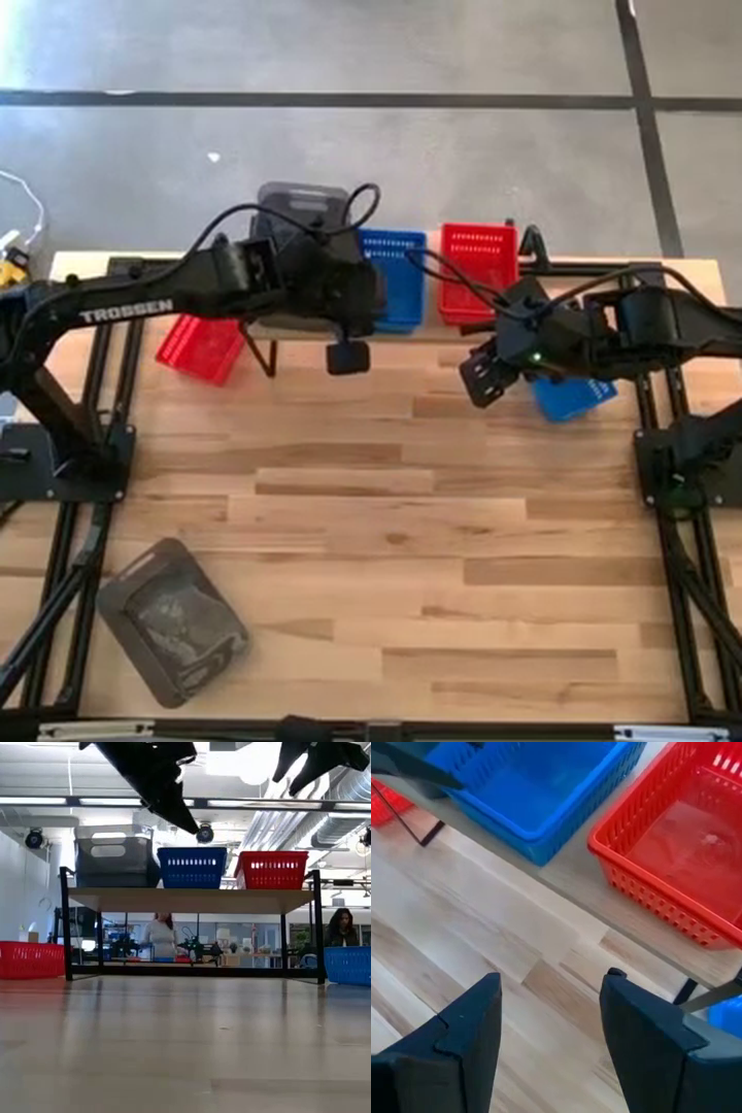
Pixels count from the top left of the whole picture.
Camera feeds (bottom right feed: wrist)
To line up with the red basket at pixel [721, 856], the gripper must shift right.
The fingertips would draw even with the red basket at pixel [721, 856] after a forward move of 0.144 m.
